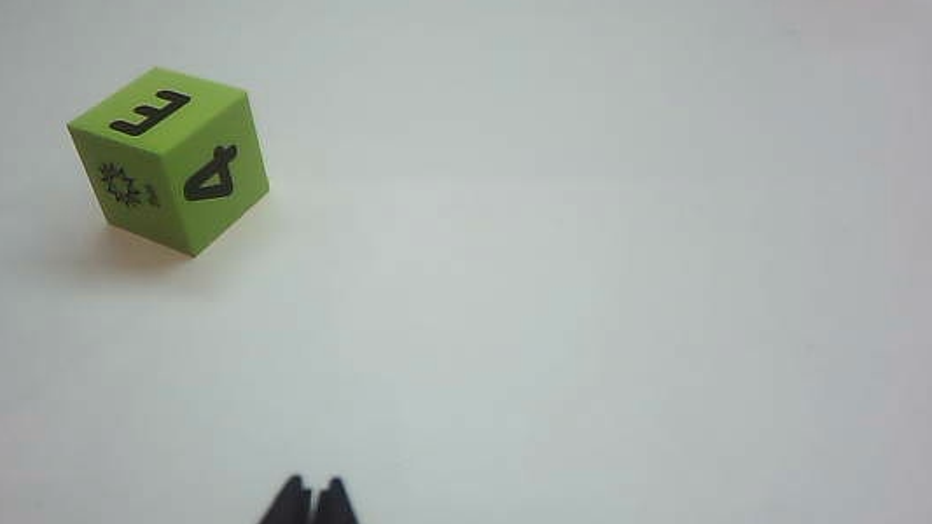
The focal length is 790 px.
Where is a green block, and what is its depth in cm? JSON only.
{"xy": [168, 151], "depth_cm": 29.0}
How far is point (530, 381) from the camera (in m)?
0.255
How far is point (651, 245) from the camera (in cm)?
30.0
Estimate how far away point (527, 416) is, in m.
0.244
